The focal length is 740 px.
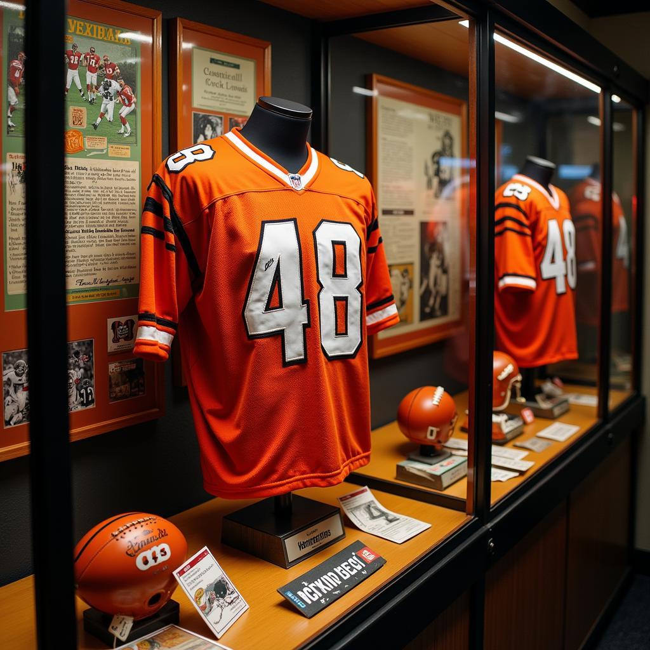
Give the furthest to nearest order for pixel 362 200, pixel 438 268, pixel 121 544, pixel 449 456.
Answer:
pixel 438 268
pixel 449 456
pixel 362 200
pixel 121 544

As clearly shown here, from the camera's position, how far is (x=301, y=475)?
1507 millimetres

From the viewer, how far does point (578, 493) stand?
2559 mm

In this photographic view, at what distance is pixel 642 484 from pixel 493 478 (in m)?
1.68

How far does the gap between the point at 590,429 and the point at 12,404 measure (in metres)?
2.04

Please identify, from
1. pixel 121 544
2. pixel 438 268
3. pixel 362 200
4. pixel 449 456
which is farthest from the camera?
pixel 438 268

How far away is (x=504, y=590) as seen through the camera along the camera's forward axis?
6.62 feet

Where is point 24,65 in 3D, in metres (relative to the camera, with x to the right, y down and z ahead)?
(-0.34, -0.30, 0.84)

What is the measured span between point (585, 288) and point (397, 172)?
2.96 ft

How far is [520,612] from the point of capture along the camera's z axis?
2.14 metres

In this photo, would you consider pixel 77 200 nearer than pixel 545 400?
Yes

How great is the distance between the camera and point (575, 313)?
2762mm

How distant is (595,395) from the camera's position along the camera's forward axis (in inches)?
111

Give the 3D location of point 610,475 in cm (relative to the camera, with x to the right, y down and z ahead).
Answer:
(116, 61, 299)

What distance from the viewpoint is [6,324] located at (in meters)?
1.35

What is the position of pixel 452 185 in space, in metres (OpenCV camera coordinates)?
(0.46, -0.50, 2.67)

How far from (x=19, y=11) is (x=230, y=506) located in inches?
48.3

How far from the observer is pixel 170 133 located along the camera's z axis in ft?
5.53

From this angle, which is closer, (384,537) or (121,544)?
(121,544)

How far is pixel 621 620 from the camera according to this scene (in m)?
3.00

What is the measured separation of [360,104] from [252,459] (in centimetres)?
130

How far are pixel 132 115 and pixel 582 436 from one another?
1857mm

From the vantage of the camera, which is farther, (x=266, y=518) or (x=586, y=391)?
(x=586, y=391)
